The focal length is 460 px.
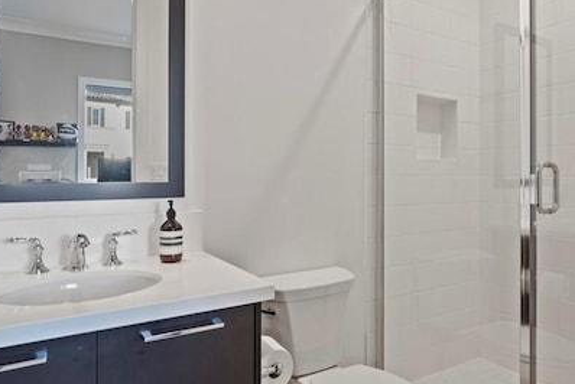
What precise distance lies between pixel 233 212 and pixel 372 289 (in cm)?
83

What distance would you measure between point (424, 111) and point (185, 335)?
160cm

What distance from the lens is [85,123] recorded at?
58.8 inches

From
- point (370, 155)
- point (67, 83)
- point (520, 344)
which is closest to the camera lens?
point (67, 83)

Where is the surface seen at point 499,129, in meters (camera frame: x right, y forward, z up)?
(0.95, 2.03, 0.28)

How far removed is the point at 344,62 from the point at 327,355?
1.23m

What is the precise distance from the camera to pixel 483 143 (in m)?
2.12

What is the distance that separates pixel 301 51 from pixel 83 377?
4.62 ft

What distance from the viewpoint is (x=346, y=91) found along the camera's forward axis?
2034mm

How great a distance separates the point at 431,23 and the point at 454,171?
2.37ft

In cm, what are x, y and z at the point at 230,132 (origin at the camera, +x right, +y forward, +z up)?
(-21, 174, 23)

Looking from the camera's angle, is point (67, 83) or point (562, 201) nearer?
point (67, 83)

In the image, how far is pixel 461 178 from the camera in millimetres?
2202

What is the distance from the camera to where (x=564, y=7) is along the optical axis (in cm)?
193

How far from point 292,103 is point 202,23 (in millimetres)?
468

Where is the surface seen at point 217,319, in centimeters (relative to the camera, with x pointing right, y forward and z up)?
(-17, 117, -31)

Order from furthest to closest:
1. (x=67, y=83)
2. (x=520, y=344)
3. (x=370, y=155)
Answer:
1. (x=370, y=155)
2. (x=520, y=344)
3. (x=67, y=83)

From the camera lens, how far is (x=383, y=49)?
6.96ft

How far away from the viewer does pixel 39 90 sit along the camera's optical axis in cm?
142

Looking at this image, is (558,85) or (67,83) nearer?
(67,83)

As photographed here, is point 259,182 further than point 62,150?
Yes

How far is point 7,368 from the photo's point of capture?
3.08 ft

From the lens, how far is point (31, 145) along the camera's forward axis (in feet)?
4.65
